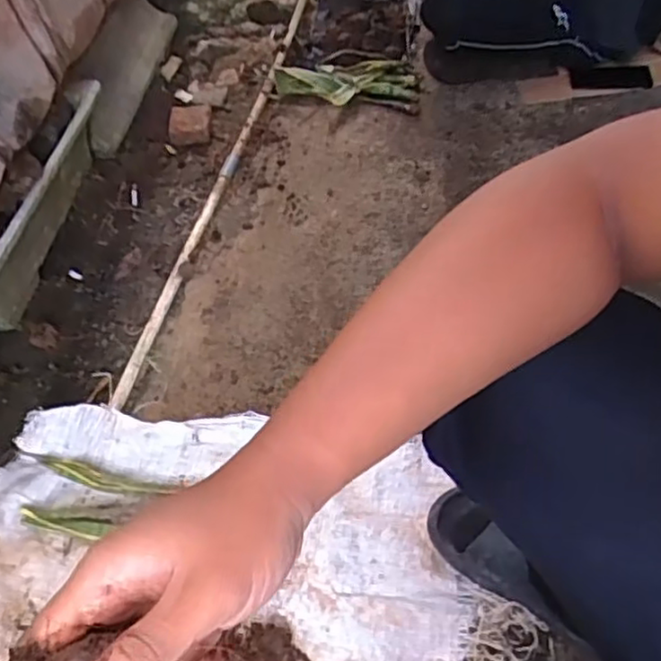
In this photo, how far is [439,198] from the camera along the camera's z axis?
119.0 centimetres

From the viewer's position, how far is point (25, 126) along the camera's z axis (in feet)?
3.06

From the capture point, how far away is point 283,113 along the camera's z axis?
4.635 feet

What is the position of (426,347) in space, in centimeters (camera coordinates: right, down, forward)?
(4.8, 0.8, 34.0)

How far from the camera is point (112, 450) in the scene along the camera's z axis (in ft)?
3.00

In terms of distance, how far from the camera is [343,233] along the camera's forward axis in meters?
1.18

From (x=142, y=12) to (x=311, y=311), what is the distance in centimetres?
87.6

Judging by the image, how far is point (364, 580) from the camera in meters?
0.78

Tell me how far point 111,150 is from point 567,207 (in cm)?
115.4

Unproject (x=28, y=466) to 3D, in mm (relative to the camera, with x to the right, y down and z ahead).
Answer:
(-400, 180, 894)

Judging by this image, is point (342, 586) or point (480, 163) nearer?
point (342, 586)

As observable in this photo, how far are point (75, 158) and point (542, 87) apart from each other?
0.90 meters

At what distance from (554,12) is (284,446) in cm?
120.3

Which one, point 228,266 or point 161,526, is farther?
point 228,266

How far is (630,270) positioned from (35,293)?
3.206ft

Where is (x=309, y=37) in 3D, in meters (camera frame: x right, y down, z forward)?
(-0.048, -0.667, 1.535)

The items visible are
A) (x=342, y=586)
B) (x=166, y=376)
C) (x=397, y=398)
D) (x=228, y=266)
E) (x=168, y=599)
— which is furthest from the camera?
(x=228, y=266)

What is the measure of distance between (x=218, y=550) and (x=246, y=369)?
72.8 cm

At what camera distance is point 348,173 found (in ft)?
4.13

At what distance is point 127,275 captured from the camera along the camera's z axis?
1.15 meters

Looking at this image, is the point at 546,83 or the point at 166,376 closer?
the point at 166,376

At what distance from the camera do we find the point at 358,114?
137.3 cm

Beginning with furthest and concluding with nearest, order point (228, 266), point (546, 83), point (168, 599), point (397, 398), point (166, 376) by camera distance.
point (546, 83) → point (228, 266) → point (166, 376) → point (397, 398) → point (168, 599)
